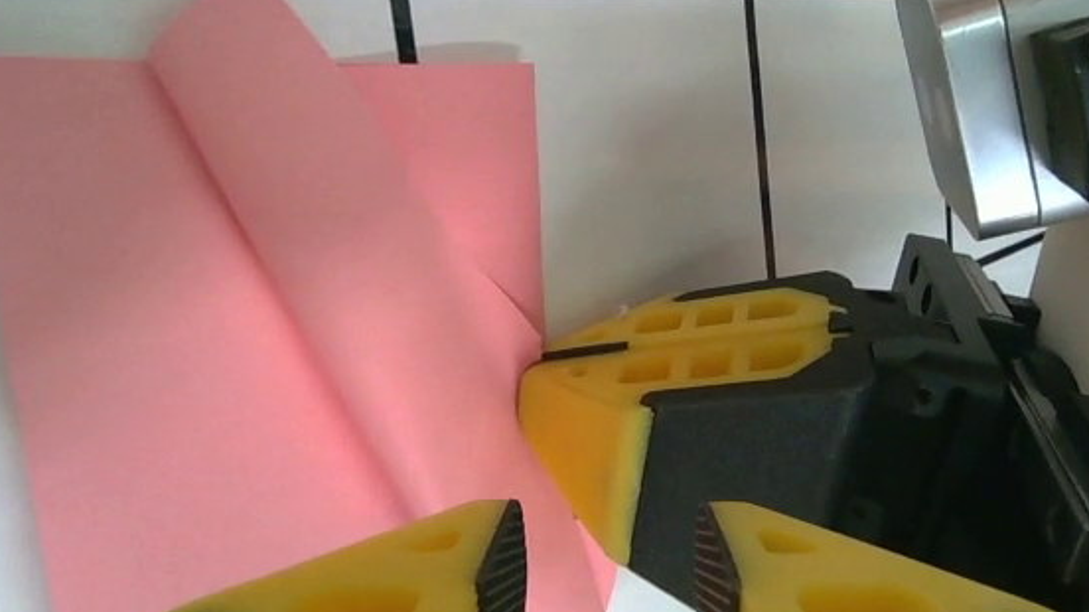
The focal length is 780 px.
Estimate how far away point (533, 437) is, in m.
0.163
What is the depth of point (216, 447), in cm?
13.1
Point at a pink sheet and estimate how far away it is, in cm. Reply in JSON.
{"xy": [269, 285], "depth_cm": 13.5}
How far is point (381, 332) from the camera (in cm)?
14.7
